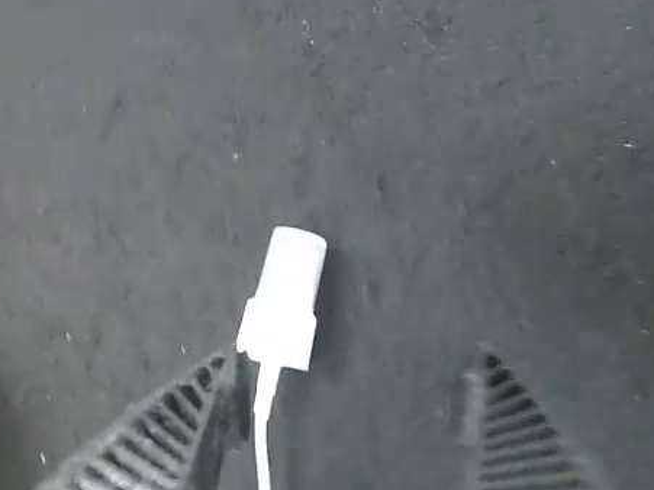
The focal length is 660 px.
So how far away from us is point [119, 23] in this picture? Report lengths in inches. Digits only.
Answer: 10.5
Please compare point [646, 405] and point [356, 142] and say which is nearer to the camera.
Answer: point [646, 405]
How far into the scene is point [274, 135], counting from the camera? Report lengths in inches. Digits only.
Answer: 9.3
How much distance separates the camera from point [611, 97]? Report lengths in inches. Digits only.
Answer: 8.1
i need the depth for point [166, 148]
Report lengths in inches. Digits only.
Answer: 9.8
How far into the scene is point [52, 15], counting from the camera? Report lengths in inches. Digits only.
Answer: 10.9
